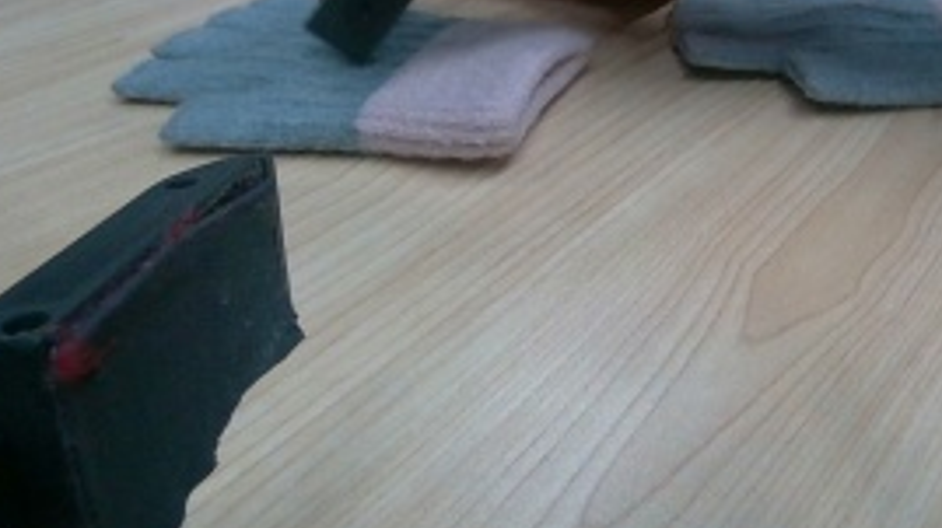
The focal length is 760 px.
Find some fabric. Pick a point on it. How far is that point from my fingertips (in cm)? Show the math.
Where the fingertips would meet: pixel (642, 211), depth ≈ 11.4 cm
Fabric: pixel (449, 96), depth ≈ 24.0 cm
Ahead = object depth - fingertip depth = 24.0 - 11.4 = 12.6 cm
Right of the fingertips ≈ -5.0 cm
Down from the fingertips ≈ -2.8 cm
Straight-line distance = √(ahead² + right² + down²) = √(12.6² + (-5.0)² + (-2.8)²) = 13.8 cm
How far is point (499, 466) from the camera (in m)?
0.148
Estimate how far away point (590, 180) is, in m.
0.229
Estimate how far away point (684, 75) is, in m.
0.284
